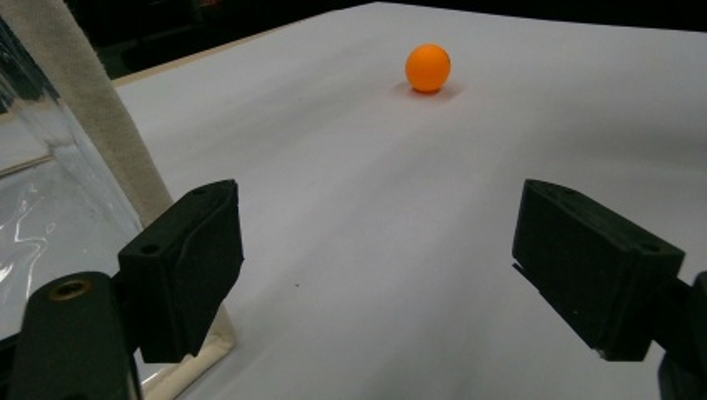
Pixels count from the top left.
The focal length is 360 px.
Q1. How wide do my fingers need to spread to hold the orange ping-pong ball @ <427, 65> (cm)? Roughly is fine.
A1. It measures about 4 centimetres.

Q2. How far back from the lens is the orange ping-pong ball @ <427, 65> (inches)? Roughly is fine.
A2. It's about 12 inches away.

